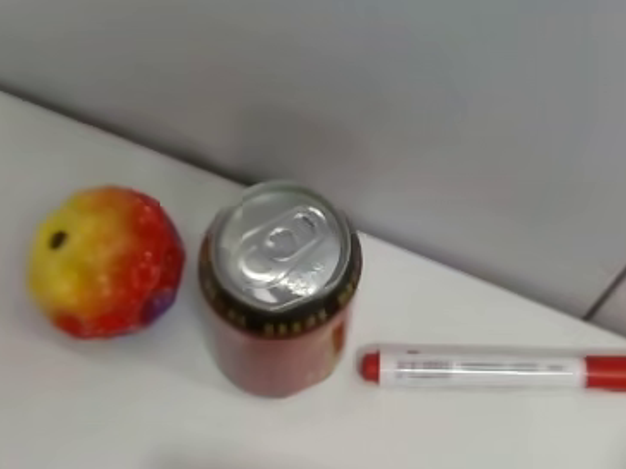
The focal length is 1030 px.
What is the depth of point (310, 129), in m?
0.496
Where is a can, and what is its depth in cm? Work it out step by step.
Position in the image: (279, 258)
Edges: (198, 271), (349, 305)
Size in pixels = √((349 - 198)² + (305 - 271)²) = 155 px
True size ≈ 6.2 cm
Depth = focal length · true size / size in pixels = 1030 · 6.2 / 155 = 41.2 cm
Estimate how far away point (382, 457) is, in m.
0.491
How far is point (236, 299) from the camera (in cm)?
40.3
